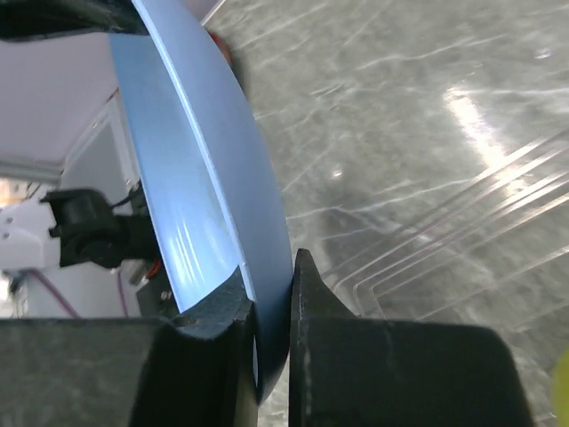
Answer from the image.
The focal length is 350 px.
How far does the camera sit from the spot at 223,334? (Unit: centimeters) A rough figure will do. Its depth is about 6 cm.
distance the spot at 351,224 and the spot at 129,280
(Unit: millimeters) It's about 378 mm.
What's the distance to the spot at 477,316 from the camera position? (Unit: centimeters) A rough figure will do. The spot at 477,316 sits about 28 cm away.
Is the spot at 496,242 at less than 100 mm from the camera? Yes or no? no
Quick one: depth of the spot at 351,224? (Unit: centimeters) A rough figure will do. Estimated at 35 cm.
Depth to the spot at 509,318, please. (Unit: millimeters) 270 mm.
